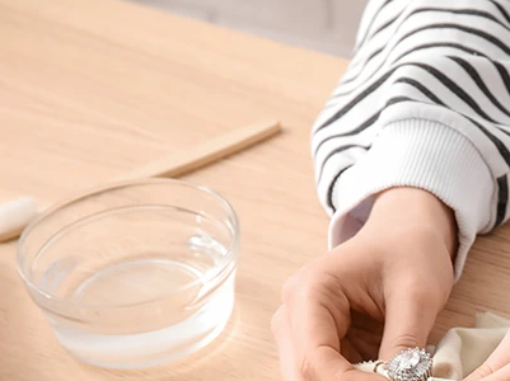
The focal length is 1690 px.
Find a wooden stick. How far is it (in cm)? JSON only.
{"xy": [159, 168], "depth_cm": 94.1}
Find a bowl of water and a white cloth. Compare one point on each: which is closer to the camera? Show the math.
Bowl of water: pixel (135, 269), depth ~ 87.1 cm
White cloth: pixel (445, 368), depth ~ 77.9 cm
Depths: 77.9 < 87.1
Closer: white cloth
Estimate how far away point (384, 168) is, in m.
0.876
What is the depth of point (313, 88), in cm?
101.6
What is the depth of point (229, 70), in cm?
102.7
